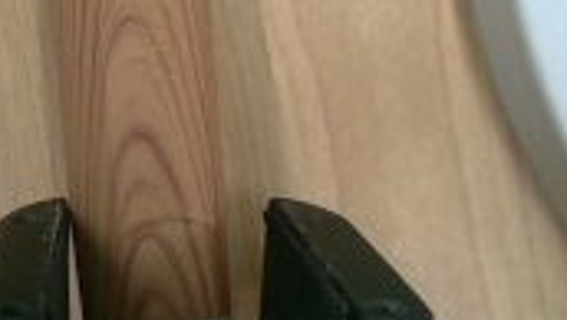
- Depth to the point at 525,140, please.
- Roughly 12.3 cm.
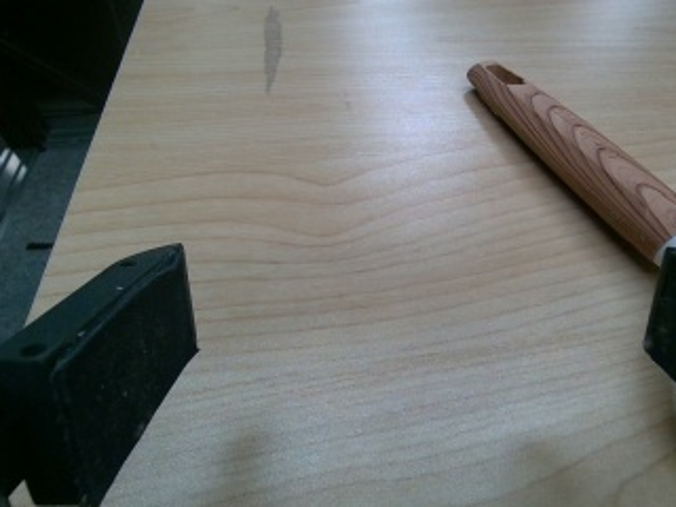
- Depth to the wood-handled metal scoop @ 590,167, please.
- Roughly 14.7 cm.
